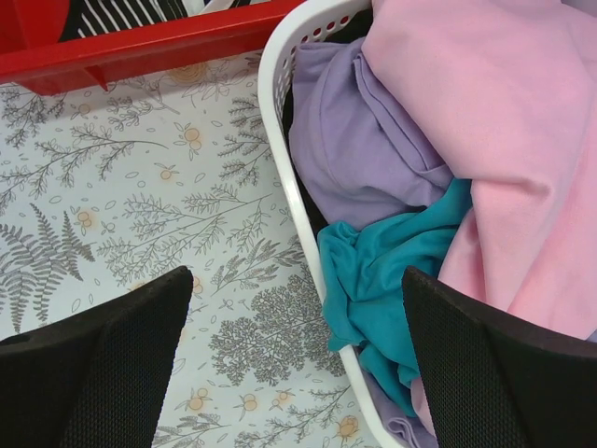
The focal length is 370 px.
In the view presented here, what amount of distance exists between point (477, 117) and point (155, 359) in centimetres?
19.2

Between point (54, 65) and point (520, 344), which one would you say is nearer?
point (520, 344)

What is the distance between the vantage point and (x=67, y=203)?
311 millimetres

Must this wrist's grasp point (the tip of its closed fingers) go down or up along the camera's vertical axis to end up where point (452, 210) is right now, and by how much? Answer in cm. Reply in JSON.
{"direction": "up", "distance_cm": 3.0}

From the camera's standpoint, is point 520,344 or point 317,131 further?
point 317,131

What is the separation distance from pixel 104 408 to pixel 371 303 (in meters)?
0.185

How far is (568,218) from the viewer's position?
20.9 cm

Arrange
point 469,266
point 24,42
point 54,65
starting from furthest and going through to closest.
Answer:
1. point 24,42
2. point 54,65
3. point 469,266

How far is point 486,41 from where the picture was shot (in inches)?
8.06

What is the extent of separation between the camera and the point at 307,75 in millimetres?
268

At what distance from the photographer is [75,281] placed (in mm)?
310

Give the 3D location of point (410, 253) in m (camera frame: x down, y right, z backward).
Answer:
(0.016, 0.072, -0.234)

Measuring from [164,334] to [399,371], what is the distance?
0.179 metres

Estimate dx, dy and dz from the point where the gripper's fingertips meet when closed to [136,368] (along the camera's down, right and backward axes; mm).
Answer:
(19, -43, 50)

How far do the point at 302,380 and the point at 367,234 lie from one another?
0.529 ft

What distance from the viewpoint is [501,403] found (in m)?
0.075

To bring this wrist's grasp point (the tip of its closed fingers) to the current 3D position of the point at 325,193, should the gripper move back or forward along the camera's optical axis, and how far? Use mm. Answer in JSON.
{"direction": "forward", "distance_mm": 101}

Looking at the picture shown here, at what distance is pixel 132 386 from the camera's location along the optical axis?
97 millimetres

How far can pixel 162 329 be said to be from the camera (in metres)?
0.117

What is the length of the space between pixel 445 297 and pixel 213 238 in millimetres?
248

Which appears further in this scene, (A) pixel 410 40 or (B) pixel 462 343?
(A) pixel 410 40

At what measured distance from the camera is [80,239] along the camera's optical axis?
1.021ft

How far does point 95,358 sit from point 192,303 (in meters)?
0.248

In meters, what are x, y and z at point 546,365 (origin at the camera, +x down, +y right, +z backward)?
(0.023, 0.042, -0.062)

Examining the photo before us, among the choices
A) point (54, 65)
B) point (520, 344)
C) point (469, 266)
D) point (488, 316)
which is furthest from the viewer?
point (54, 65)

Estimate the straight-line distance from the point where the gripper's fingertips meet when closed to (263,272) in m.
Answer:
0.182

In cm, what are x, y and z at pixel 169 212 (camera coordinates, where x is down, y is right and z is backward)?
(-1.4, -11.3, -32.0)
